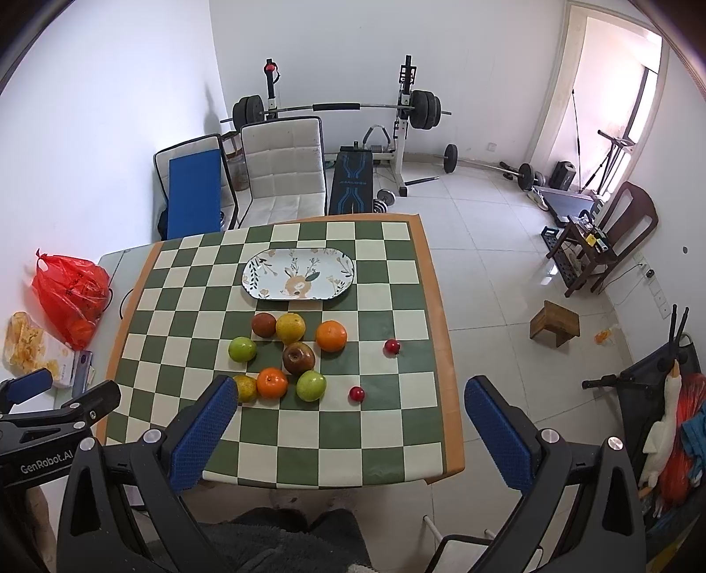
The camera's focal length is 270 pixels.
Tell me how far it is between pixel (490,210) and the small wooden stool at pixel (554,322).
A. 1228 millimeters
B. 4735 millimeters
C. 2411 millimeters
A. 1228 millimeters
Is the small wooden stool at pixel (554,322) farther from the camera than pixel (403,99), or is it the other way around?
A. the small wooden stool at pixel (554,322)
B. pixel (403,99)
B. pixel (403,99)
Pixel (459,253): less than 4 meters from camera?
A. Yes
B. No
A. Yes
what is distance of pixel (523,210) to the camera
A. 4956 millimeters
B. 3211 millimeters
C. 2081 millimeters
C. 2081 millimeters
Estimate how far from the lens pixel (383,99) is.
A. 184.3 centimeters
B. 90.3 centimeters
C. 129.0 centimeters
A. 184.3 centimeters
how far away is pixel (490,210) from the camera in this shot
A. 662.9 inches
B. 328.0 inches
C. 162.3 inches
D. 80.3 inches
D. 80.3 inches
